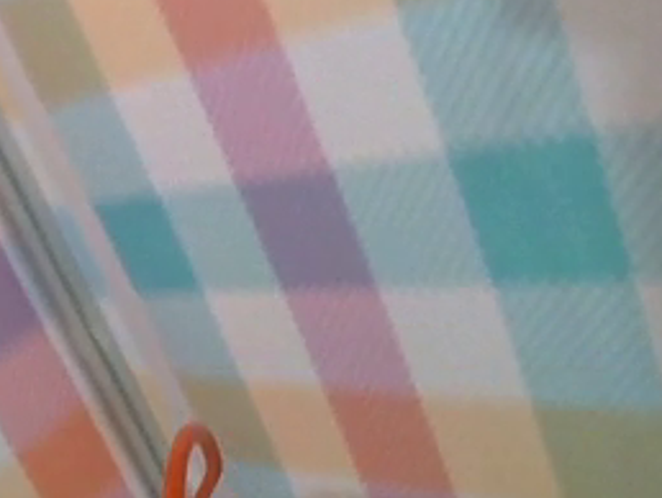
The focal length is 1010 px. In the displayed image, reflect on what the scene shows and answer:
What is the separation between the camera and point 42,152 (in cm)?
82.6

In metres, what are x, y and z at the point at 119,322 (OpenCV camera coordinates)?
(-0.190, 0.066, 0.891)

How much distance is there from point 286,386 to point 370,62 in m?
0.296

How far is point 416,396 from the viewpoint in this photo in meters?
0.711

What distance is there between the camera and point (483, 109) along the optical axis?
22.26 inches

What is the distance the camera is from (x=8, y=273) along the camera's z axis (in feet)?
2.825

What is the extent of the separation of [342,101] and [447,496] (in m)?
0.306

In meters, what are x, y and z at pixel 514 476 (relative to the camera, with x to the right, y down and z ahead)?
(0.122, 0.153, 0.692)

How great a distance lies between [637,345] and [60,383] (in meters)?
0.525

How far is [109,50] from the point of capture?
71.3 cm

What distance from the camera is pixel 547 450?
0.664 meters

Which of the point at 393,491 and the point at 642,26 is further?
the point at 393,491

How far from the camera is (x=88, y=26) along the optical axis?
2.345 ft

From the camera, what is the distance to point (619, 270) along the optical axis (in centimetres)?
56.8

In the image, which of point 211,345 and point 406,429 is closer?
point 406,429

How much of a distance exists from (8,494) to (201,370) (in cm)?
20.6

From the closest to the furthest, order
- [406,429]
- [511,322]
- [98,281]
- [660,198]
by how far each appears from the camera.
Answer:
[660,198], [511,322], [406,429], [98,281]

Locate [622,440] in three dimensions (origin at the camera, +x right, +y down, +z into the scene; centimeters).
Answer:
(17.2, 11.5, 62.5)

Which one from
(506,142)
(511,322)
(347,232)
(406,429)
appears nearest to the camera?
(506,142)

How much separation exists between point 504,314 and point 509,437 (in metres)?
0.098

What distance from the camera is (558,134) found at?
547 mm

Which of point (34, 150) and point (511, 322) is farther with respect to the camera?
point (34, 150)

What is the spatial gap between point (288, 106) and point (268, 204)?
0.271ft
